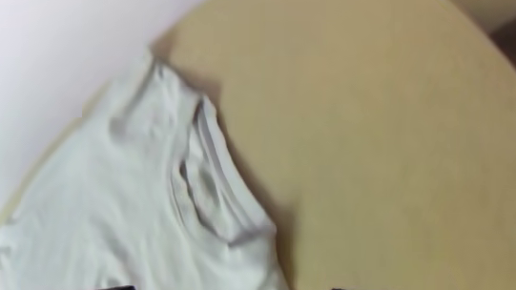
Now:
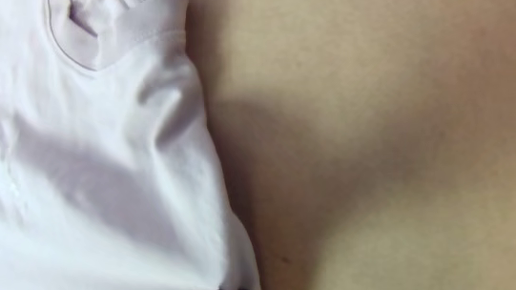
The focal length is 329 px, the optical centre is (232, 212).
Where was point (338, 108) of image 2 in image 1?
[358, 284]
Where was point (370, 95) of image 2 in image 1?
[373, 276]
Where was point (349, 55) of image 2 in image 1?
[363, 257]
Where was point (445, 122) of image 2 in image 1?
[409, 284]
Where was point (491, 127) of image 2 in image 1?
[433, 281]
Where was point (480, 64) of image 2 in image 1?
[427, 250]
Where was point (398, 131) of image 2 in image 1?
out of view
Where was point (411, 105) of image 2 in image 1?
[392, 278]
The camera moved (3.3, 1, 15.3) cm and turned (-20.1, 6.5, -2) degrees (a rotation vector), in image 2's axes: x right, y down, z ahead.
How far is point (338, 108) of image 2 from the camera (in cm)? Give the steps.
Match in image 1: (358, 284)
Lens distortion: too large to triangulate
Depth ≈ 11.8 cm
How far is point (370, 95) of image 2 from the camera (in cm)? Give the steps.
Match in image 1: (373, 276)
Lens distortion: too large to triangulate
Depth ≈ 11.3 cm
